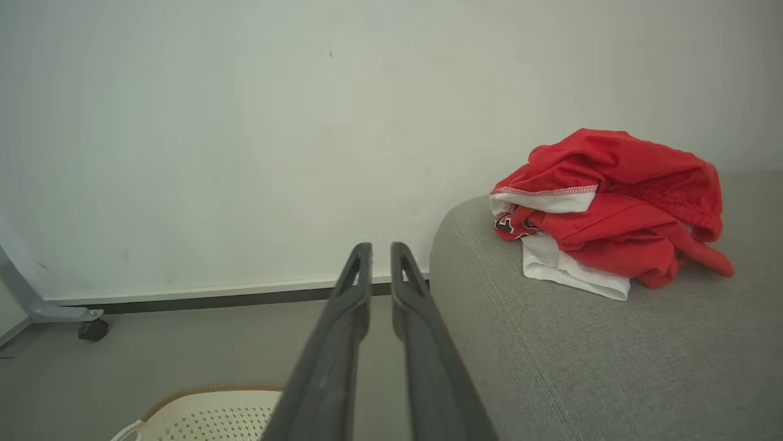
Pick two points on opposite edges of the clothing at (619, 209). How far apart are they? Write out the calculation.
Real size ~ 12.7 cm
Edge pixels: (600, 269), (642, 140)
Size in pixels = sqrt((642 - 600)**2 + (269 - 140)**2) = 136 px
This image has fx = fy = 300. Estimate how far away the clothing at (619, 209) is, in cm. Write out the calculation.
Distance = focal length * real size / size in pixels = 300 * 12.7 / 136 = 28.0 cm
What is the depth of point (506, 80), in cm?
57.0
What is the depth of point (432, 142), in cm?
62.5
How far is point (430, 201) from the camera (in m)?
0.688
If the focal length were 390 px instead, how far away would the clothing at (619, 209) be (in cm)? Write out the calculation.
Distance = focal length * real size / size in pixels = 390 * 12.7 / 136 = 36.4 cm
